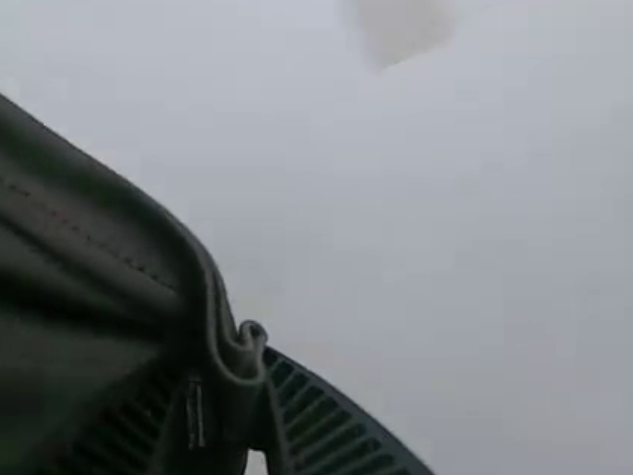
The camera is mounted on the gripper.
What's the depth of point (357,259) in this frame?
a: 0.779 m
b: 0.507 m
b: 0.507 m
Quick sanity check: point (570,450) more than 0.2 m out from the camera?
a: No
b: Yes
b: Yes
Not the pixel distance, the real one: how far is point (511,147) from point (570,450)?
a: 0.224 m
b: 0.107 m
a: 0.224 m
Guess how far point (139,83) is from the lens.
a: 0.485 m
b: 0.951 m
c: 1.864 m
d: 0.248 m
a: 0.485 m
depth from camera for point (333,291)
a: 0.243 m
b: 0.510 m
b: 0.510 m
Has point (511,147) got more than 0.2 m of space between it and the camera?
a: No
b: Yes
b: Yes
